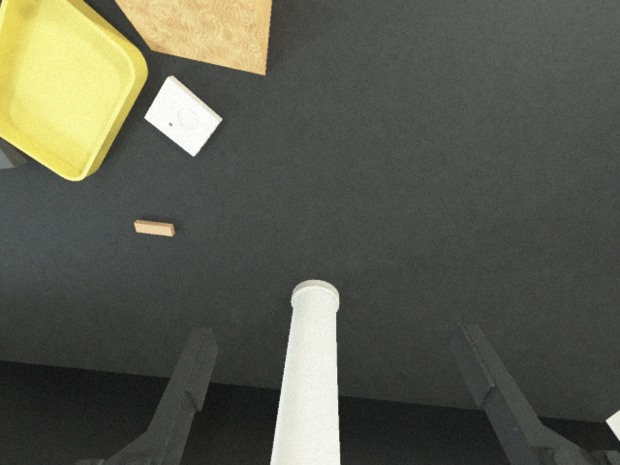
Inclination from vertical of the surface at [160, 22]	37 deg
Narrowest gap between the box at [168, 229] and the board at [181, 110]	14.0 cm
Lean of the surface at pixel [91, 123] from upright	90 deg
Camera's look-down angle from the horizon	56 deg
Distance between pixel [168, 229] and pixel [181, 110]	19.7 cm
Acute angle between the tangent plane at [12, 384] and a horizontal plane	90 deg
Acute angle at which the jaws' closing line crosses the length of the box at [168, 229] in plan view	6 deg
